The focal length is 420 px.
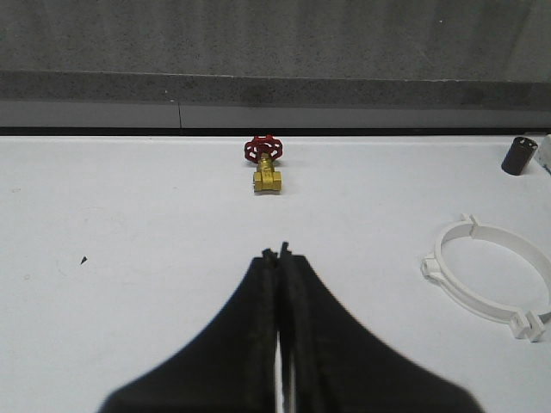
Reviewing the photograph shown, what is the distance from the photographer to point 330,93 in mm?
598

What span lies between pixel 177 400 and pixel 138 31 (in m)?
0.675

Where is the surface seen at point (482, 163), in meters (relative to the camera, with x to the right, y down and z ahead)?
(0.298, -0.035, 0.614)

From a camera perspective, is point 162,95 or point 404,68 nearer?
point 162,95

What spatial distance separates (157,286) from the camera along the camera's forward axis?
414 millimetres

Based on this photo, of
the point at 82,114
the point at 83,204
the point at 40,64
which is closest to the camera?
the point at 83,204

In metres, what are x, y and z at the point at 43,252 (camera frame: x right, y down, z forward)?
(-0.238, 0.067, 0.435)

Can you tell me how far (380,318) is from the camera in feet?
1.322

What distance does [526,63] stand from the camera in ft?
2.225

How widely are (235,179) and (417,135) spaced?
1.002 ft

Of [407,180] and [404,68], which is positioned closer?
[407,180]

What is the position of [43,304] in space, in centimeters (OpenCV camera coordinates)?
(-21.3, 10.7, 39.0)

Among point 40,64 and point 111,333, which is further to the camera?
point 40,64

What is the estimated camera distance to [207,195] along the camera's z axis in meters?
0.522

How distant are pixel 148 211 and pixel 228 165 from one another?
0.129m

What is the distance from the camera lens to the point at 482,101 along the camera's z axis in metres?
0.634

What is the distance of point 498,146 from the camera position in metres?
0.652

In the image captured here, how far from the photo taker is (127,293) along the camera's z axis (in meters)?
0.404

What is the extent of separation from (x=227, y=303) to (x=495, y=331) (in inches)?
15.34

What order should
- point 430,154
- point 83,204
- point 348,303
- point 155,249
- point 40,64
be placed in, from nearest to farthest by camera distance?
point 348,303, point 155,249, point 83,204, point 40,64, point 430,154

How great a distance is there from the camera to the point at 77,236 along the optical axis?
0.456 m

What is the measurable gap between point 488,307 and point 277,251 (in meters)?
0.213

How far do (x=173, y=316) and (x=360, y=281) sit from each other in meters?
0.188
